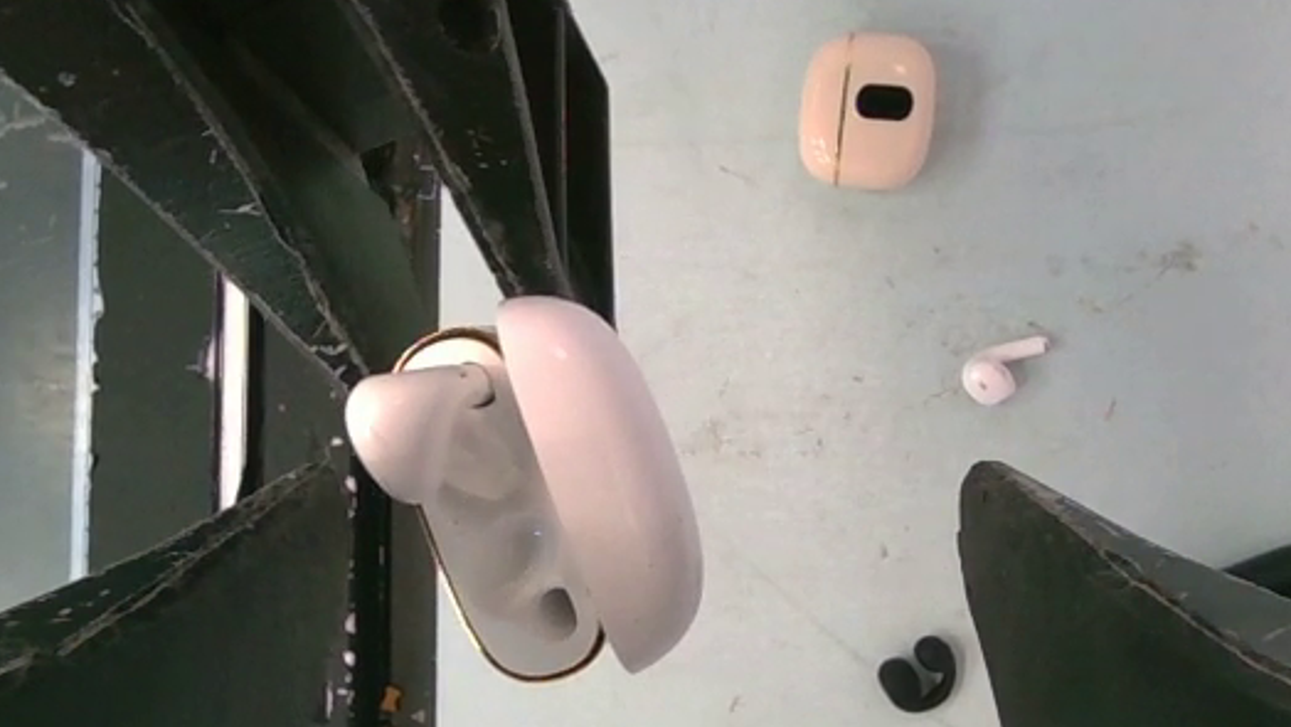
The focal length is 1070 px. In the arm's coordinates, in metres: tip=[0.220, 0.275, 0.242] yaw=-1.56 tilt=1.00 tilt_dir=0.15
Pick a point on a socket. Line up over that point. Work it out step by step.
Socket: pixel (553, 617)
Spot straight below the gripper: (649, 486)
Gap right in the image ≈ -0.015 m
Gap up in the image ≈ -0.019 m
Image right, in the arm's axes = (cos(yaw), sin(yaw)) = (cos(-1.56), sin(-1.56)) = (0.011, -1.000)
Image up, in the arm's axes = (-sin(yaw), cos(yaw)) = (1.000, 0.011)
Move = gap right · image right + gap up · image up = -0.015 · (0.011, -1.000) + (-0.019) · (1.000, 0.011) = (-0.019, 0.015) m
Target = tip + move = (0.220, 0.275) + (-0.019, 0.015) = (0.201, 0.290) m
Length of the move = √((-0.019)² + 0.015²) = 0.024 m
Lined up already (within 0.02 m)? 0.024 ≥ 0.02, so no
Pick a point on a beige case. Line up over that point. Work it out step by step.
Beige case: pixel (868, 109)
Spot straight below the gripper: (649, 486)
Gap right in the image ≈ 0.029 m
Gap up in the image ≈ 0.123 m
Image right, in the arm's axes = (cos(yaw), sin(yaw)) = (cos(-1.56), sin(-1.56)) = (0.011, -1.000)
Image up, in the arm's axes = (-sin(yaw), cos(yaw)) = (1.000, 0.011)
Move = gap right · image right + gap up · image up = 0.029 · (0.011, -1.000) + 0.123 · (1.000, 0.011) = (0.123, -0.028) m
Target = tip + move = (0.220, 0.275) + (0.123, -0.028) = (0.343, 0.247) m
Length of the move = √(0.123² + (-0.028)²) = 0.126 m
Lined up already (within 0.02 m)? 0.126 ≥ 0.02, so no
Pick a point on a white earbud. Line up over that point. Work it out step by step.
White earbud: pixel (994, 378)
Spot straight below the gripper: (649, 486)
Gap right in the image ≈ 0.067 m
Gap up in the image ≈ 0.031 m
Image right, in the arm's axes = (cos(yaw), sin(yaw)) = (cos(-1.56), sin(-1.56)) = (0.011, -1.000)
Image up, in the arm's axes = (-sin(yaw), cos(yaw)) = (1.000, 0.011)
Move = gap right · image right + gap up · image up = 0.067 · (0.011, -1.000) + 0.031 · (1.000, 0.011) = (0.032, -0.067) m
Target = tip + move = (0.220, 0.275) + (0.032, -0.067) = (0.252, 0.208) m
Length of the move = √(0.032² + (-0.067)²) = 0.074 m
Lined up already (within 0.02 m)? 0.074 ≥ 0.02, so no
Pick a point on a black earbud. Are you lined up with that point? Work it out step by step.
Black earbud: pixel (917, 678)
Spot straight below the gripper: (649, 486)
Gap right in the image ≈ 0.039 m
Gap up in the image ≈ -0.069 m
Image right, in the arm's axes = (cos(yaw), sin(yaw)) = (cos(-1.56), sin(-1.56)) = (0.011, -1.000)
Image up, in the arm's axes = (-sin(yaw), cos(yaw)) = (1.000, 0.011)
Move = gap right · image right + gap up · image up = 0.039 · (0.011, -1.000) + (-0.069) · (1.000, 0.011) = (-0.069, -0.040) m
Target = tip + move = (0.220, 0.275) + (-0.069, -0.040) = (0.151, 0.235) m
Length of the move = √((-0.069)² + (-0.040)²) = 0.080 m
Lined up (within 0.02 m)? 0.080 ≥ 0.02, so no
